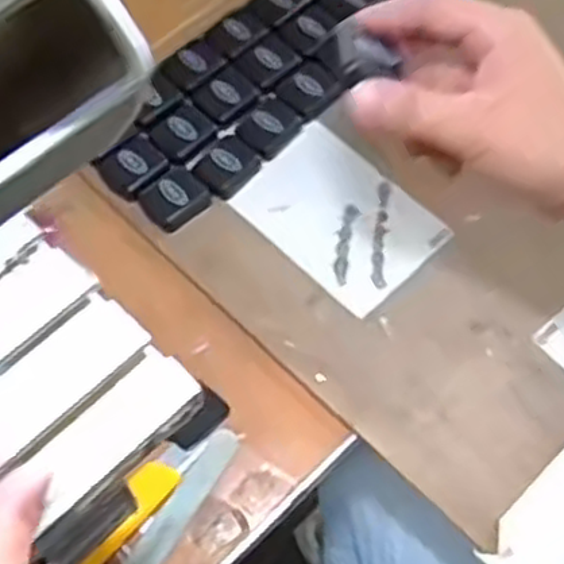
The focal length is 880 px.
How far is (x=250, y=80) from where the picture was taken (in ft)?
2.24

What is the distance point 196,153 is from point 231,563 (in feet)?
0.96

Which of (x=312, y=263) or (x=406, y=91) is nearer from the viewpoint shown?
(x=406, y=91)

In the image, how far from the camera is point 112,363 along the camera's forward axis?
35.6cm

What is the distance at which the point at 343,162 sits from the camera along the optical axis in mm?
656

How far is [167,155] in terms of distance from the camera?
648 millimetres

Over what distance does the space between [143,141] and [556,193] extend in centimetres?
33.4

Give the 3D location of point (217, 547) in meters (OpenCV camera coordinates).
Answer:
(-0.040, 0.165, 0.537)

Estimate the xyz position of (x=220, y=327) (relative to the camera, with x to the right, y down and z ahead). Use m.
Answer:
(-0.042, 0.031, 0.602)

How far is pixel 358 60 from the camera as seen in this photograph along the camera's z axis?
439 millimetres

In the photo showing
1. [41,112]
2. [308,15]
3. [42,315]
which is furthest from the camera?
[308,15]

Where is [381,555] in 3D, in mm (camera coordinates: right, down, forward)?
(75, 205, 649)

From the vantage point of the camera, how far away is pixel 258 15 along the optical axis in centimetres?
70.9

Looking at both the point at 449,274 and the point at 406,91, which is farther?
the point at 449,274

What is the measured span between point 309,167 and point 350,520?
0.899 ft

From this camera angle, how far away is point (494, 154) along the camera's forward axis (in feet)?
1.40

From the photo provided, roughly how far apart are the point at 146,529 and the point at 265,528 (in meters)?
0.07

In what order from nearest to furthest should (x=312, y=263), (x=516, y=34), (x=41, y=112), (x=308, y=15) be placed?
(x=41, y=112)
(x=516, y=34)
(x=312, y=263)
(x=308, y=15)

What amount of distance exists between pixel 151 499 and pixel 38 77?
1.370 feet

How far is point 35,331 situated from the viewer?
1.202 ft

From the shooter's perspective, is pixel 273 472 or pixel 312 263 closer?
pixel 273 472

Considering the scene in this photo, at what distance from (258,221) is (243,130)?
0.237ft

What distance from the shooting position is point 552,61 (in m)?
0.43
